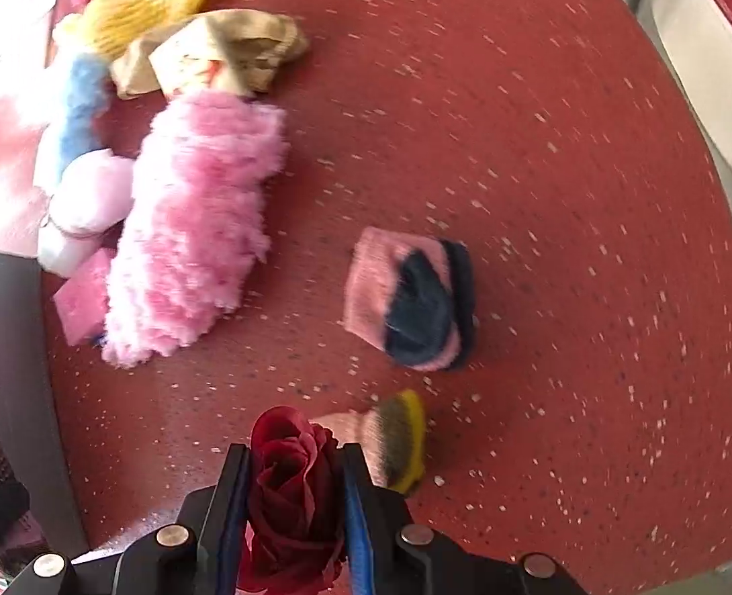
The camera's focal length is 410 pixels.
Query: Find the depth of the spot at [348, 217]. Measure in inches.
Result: Around 9.2 inches
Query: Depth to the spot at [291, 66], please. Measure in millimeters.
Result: Around 253 millimeters
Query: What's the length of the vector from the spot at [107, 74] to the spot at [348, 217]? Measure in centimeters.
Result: Around 24.1 centimeters
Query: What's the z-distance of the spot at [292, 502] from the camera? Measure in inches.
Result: Around 3.8 inches
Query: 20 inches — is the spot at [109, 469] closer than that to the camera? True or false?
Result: True
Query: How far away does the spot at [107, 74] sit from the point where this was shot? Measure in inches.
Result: Around 10.0 inches
